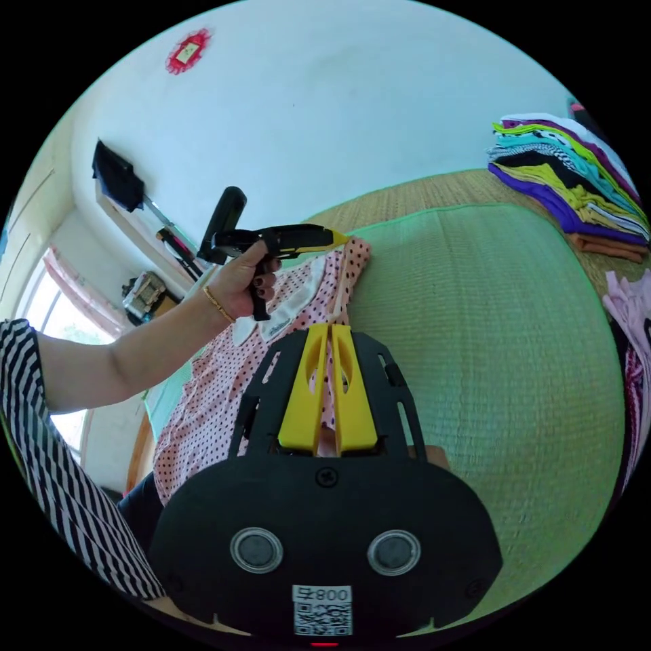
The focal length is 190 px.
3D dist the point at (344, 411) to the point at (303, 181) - 110.9 centimeters
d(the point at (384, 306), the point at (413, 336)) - 9.2 centimeters
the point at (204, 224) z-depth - 125.8 centimeters
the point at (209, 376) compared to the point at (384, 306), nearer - The point at (384, 306)
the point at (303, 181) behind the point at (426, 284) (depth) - 47.5 centimeters
